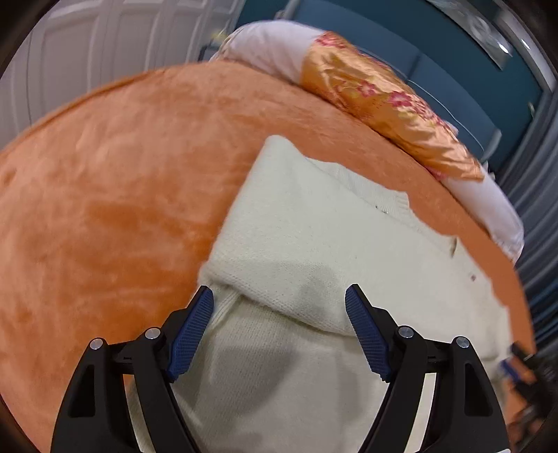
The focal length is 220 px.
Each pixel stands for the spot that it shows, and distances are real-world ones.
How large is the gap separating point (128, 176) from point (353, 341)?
213 millimetres

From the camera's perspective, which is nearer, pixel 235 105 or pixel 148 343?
pixel 148 343

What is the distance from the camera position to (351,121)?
1.707 feet

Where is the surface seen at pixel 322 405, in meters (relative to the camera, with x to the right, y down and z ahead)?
(0.024, 0.099, 0.094)

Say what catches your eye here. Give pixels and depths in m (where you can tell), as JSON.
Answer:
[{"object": "padded teal headboard", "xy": [450, 93]}, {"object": "bed", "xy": [115, 194], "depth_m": 0.128}]

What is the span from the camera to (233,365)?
9.7 cm

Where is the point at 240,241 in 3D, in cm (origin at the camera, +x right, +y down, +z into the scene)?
(-2.5, 0.5, 13.2)

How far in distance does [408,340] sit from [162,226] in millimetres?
154

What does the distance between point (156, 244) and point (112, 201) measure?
5.6 centimetres

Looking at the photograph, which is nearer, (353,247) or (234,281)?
(234,281)

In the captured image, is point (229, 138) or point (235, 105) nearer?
point (229, 138)

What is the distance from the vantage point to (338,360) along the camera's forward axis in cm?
11.5

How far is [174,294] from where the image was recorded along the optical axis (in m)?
0.11

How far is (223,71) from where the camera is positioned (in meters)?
0.44

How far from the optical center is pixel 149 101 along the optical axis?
0.745 ft

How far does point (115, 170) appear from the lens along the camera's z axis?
14.1cm

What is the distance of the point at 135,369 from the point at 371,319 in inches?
3.71

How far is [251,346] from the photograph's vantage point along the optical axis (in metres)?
0.11
